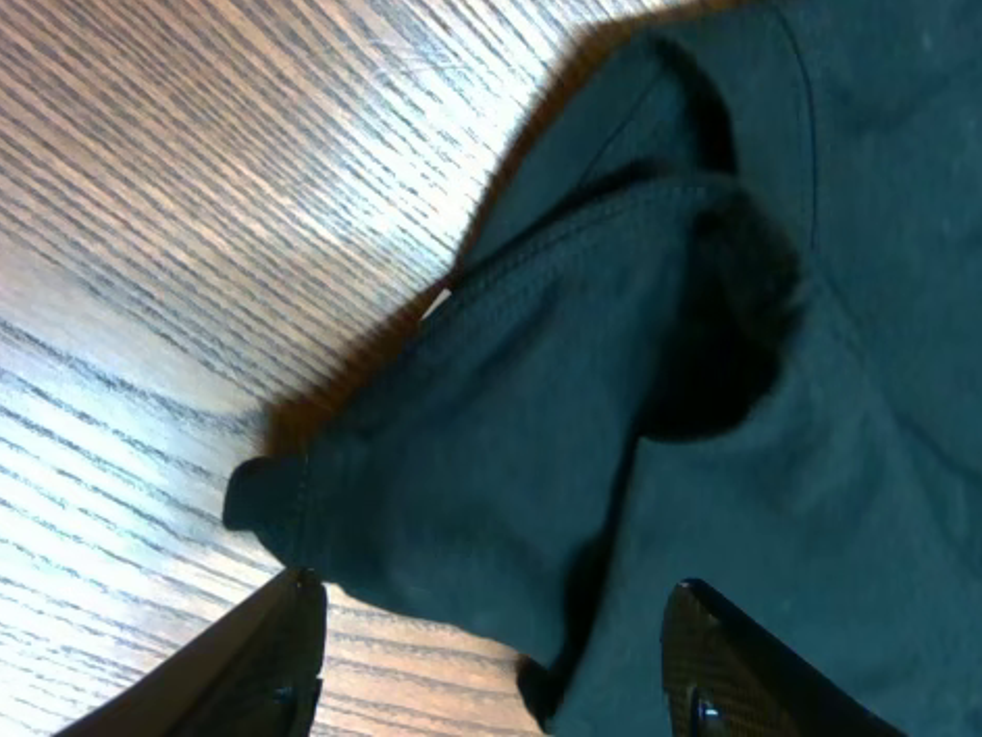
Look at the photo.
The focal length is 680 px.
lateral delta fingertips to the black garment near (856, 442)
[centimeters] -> Right by 9.3 cm.
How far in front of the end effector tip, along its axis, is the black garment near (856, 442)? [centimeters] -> 7.7 cm.
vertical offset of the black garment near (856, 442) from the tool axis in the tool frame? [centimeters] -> Down by 2.3 cm.
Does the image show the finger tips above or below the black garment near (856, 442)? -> Below.
